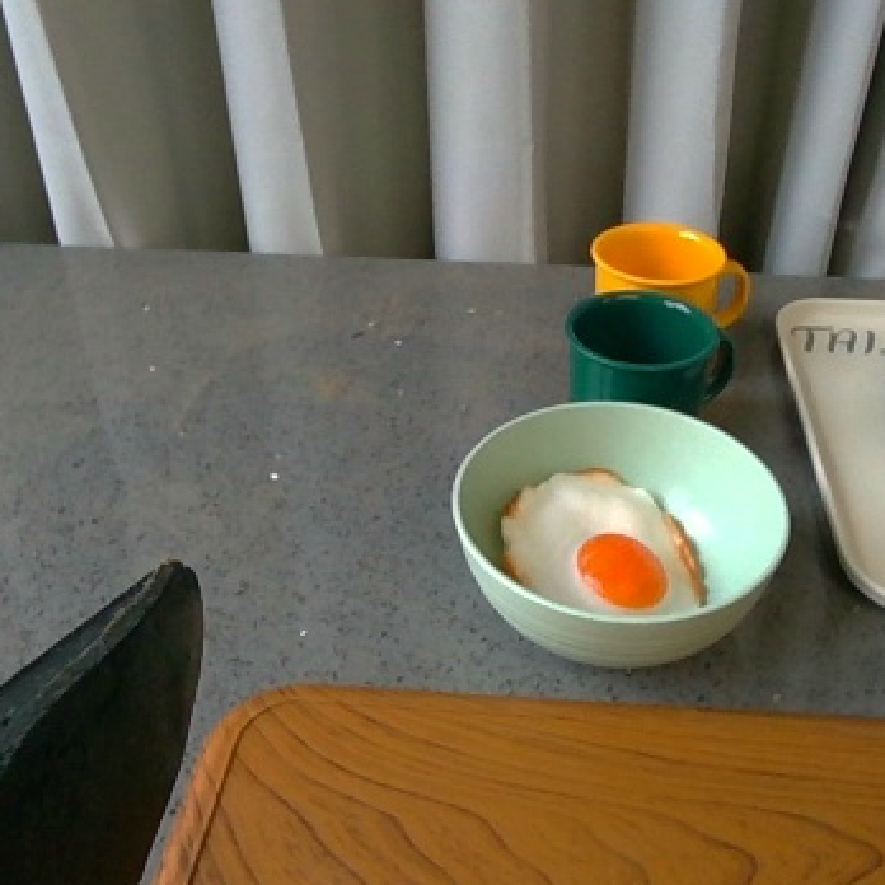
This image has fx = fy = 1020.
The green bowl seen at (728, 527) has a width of 12.5 centimeters.
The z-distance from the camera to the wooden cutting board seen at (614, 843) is 32.2 centimeters.
